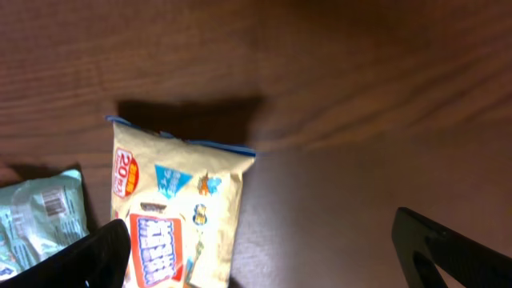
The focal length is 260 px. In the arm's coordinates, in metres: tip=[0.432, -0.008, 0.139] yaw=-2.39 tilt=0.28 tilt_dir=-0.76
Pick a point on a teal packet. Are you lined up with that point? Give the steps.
Teal packet: at (42, 202)
Going straight down, the gripper lands at: (257, 156)
Error right in the image ≈ -0.190 m
Error up in the image ≈ -0.038 m
Image right, in the arm's axes = (cos(yaw), sin(yaw)) = (cos(-2.39), sin(-2.39)) = (-0.731, -0.683)
Image up, in the arm's axes = (-sin(yaw), cos(yaw)) = (0.683, -0.731)
Move = error right · image right + error up · image up = -0.190 · (-0.731, -0.683) + (-0.038) · (0.683, -0.731) = (0.113, 0.158) m
New position = tip + move = (0.432, -0.008) + (0.113, 0.158) = (0.545, 0.150) m
Distance to move = √(0.113² + 0.158²) = 0.194 m
Lined up (within 0.02 m)? 0.194 ≥ 0.02, so no
